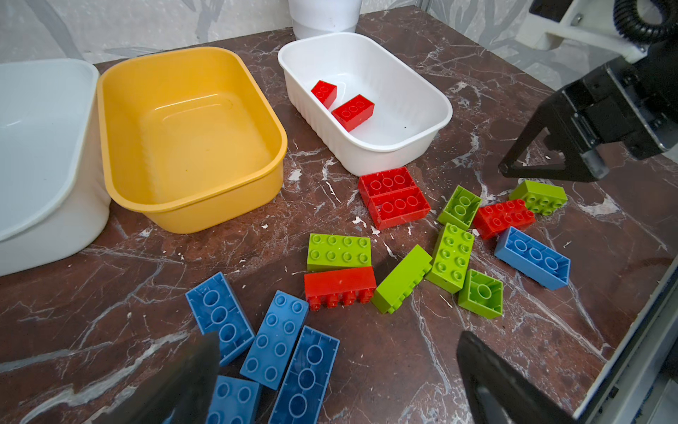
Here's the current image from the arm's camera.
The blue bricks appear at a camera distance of 7.7 inches.
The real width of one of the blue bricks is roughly 1.2 inches.
